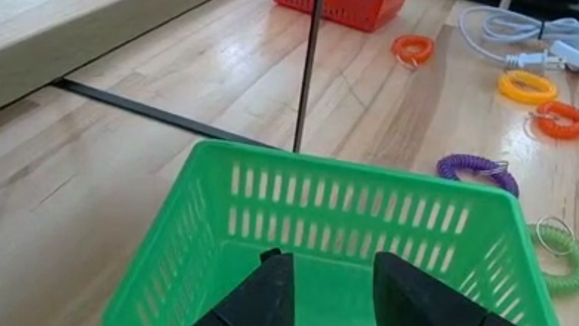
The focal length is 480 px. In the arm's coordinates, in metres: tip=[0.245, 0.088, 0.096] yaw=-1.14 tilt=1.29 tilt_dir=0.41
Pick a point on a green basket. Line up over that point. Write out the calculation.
Green basket: pixel (333, 227)
Where the gripper would land: below the image
Offset right in the image: about 0.016 m
Offset up in the image: about 0.112 m
Image right, in the arm's axes = (cos(yaw), sin(yaw)) = (cos(-1.14), sin(-1.14)) = (0.418, -0.909)
Image up, in the arm's axes = (-sin(yaw), cos(yaw)) = (0.909, 0.418)
Move = offset right * image right + offset up * image up = 0.016 * (0.418, -0.909) + 0.112 * (0.909, 0.418) = (0.108, 0.032) m
Goal = tip + move = (0.245, 0.088) + (0.108, 0.032) = (0.353, 0.120) m
Length of the move = sqrt(0.108^2 + 0.032^2) = 0.113 m
Already lined up (within 0.02 m)? 0.113 >= 0.02, so no
